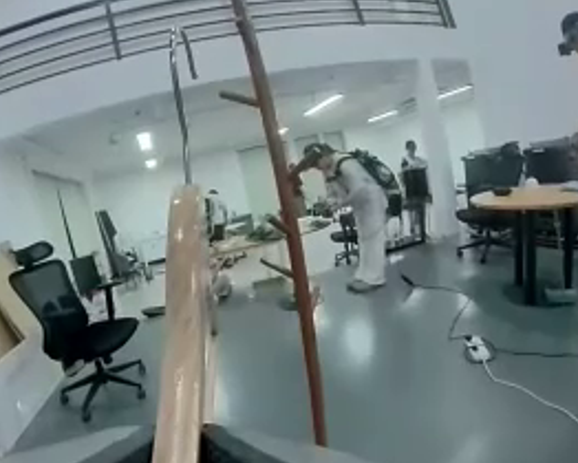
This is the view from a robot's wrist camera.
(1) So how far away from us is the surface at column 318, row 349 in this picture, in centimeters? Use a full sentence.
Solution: From the viewpoint of this photo, the surface at column 318, row 349 is 244.0 cm away.
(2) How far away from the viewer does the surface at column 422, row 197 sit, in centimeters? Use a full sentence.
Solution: Seen from the camera, the surface at column 422, row 197 lies at a depth of 546.9 cm.
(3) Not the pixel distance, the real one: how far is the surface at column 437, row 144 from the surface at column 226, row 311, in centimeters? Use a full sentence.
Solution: As the crow flies, the surface at column 437, row 144 to the surface at column 226, row 311 is 375.3 cm.
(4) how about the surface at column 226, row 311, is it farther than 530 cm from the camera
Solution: No
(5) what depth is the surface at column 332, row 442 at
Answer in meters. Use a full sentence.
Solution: The camera is separated from the surface at column 332, row 442 by 1.482 m.
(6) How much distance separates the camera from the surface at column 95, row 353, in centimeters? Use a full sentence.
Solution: From where the picture was taken, the surface at column 95, row 353 is about 170.0 cm away.
